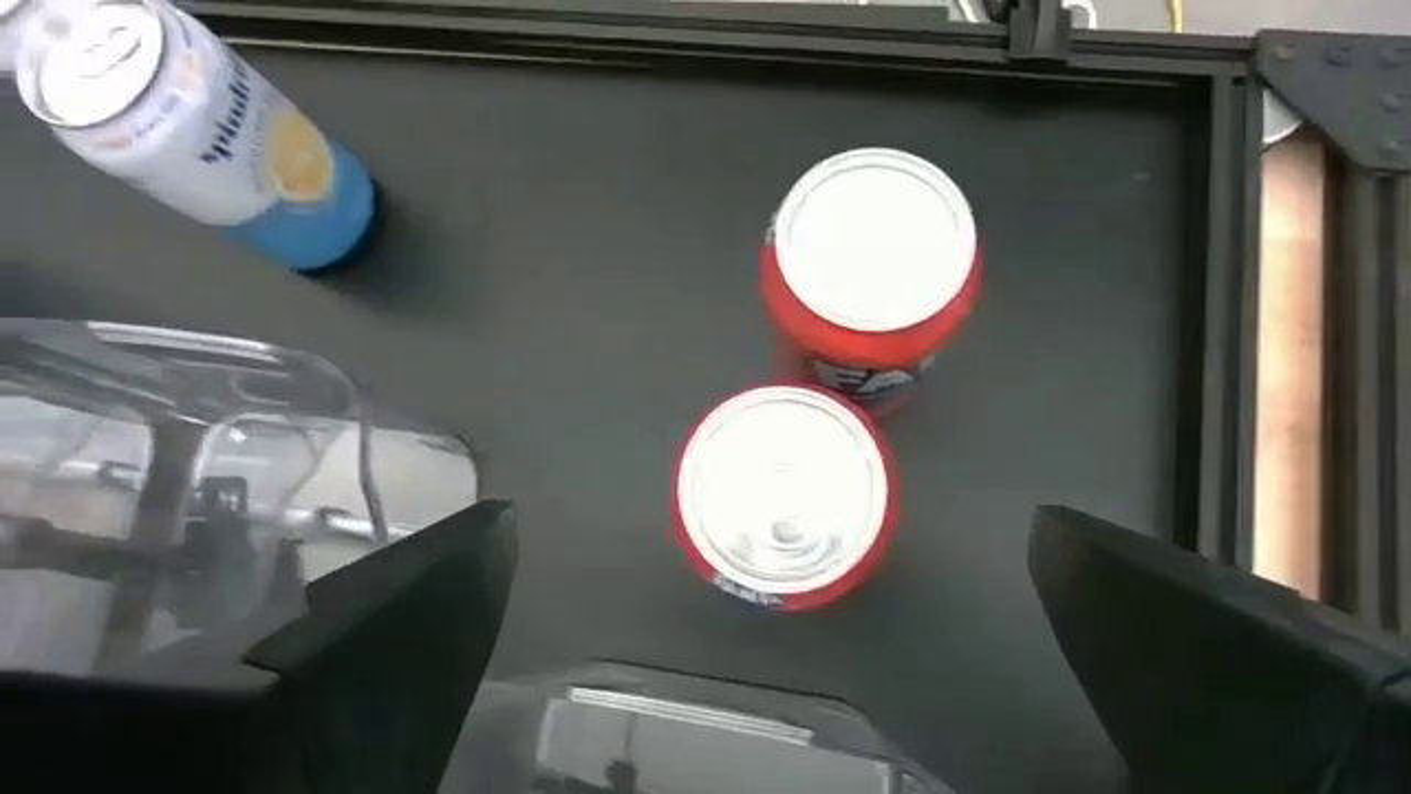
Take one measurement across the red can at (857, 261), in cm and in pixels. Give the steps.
Real size: about 6.1 cm
Endpoints: (780, 210), (956, 327)
Size in the image = sqrt((956 - 780)^2 + (327 - 210)^2) = 211 px
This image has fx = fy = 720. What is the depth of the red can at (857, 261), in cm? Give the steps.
Distance = focal length * real size / size in the image = 720 * 6.1 / 211 = 20.8 cm
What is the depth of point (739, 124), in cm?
35.0
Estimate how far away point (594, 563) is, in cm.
31.6
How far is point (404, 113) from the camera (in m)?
0.37
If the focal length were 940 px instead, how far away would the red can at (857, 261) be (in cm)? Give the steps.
Distance = focal length * real size / size in the image = 940 * 6.1 / 211 = 27.2 cm
